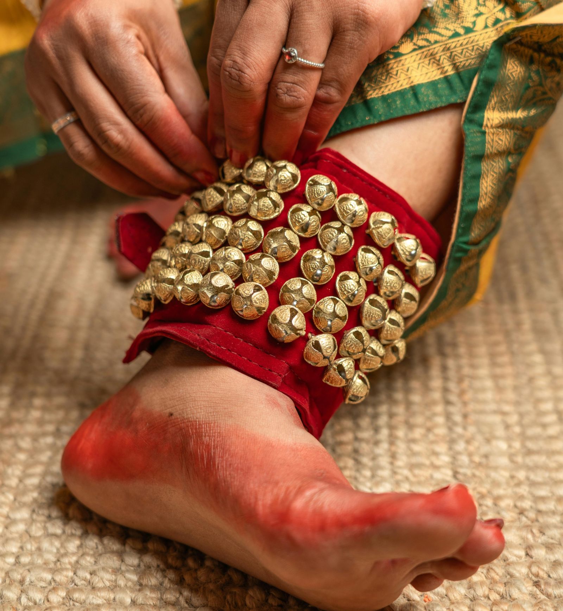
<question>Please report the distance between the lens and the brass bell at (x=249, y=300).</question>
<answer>The brass bell at (x=249, y=300) sits about 39.3cm away.</answer>
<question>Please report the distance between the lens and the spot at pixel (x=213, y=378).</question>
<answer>The spot at pixel (x=213, y=378) sits about 39.7cm away.</answer>
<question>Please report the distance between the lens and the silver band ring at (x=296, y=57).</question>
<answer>The silver band ring at (x=296, y=57) sits about 39.9cm away.</answer>
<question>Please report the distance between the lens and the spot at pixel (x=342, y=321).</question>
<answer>The spot at pixel (x=342, y=321) sits about 40.3cm away.</answer>
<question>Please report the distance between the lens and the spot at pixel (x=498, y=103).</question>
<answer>The spot at pixel (x=498, y=103) sits about 43.3cm away.</answer>
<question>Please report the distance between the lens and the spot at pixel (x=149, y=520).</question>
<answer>The spot at pixel (x=149, y=520) sits about 39.8cm away.</answer>
